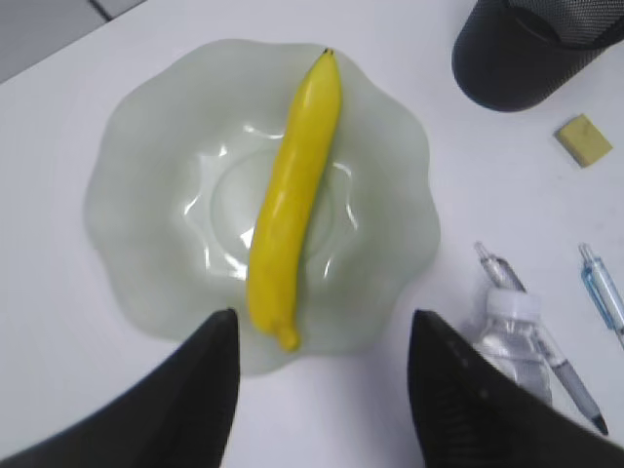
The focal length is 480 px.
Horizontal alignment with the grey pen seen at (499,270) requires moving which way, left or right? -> Right.
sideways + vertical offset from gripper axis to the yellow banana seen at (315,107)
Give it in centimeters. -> Left by 0.2 centimeters, up by 2.7 centimeters.
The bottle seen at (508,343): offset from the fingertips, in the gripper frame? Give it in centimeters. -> Right by 11.8 centimeters, down by 10.9 centimeters, forward by 15.1 centimeters.
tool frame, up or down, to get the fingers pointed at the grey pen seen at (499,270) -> Down.
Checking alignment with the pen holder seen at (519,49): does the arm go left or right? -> Right.
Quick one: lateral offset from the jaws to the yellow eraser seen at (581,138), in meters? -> Right by 0.185 meters.
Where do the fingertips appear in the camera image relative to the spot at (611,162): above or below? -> Below.
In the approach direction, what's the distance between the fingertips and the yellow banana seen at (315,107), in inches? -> Approximately 8.2 inches.
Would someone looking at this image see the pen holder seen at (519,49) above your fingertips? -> Yes.
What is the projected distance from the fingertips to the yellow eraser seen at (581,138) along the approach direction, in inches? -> Approximately 9.3 inches.
